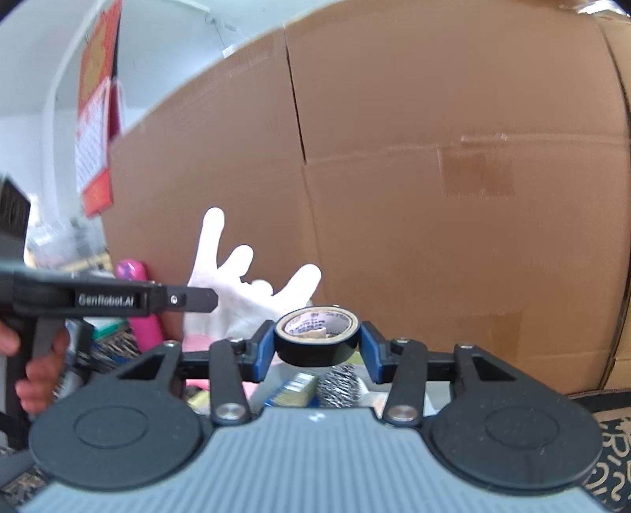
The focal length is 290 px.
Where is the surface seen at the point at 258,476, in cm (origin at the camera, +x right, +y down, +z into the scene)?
(-0.9, 3.4, 3.5)

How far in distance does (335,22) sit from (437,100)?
13.3 centimetres

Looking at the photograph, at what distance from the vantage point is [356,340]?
4.96 inches

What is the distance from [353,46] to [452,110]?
113 mm

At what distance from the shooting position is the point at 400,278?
0.907ft

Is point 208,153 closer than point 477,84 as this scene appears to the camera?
No

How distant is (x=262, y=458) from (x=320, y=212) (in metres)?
0.27

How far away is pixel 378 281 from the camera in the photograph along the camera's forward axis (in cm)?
29.0

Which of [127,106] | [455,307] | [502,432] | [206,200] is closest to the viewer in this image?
[502,432]

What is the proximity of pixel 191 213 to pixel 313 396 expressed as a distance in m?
0.30

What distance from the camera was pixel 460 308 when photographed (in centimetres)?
25.5

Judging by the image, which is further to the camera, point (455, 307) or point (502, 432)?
point (455, 307)

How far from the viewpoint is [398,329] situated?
29.3 cm

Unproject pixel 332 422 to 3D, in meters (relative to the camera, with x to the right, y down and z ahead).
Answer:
(0.003, 0.033, 0.051)

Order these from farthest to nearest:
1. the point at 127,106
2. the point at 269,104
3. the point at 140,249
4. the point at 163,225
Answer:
1. the point at 127,106
2. the point at 140,249
3. the point at 163,225
4. the point at 269,104

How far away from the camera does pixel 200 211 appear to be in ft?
1.28

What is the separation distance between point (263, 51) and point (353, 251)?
25.0 centimetres

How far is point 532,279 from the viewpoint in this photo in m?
0.21

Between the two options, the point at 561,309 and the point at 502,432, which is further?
the point at 561,309

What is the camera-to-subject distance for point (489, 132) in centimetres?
20.0

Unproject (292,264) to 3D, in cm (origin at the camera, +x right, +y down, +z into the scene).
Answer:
(-2.8, 1.0, 33.4)

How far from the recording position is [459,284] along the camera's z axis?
0.25 meters

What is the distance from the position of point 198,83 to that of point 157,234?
272 millimetres
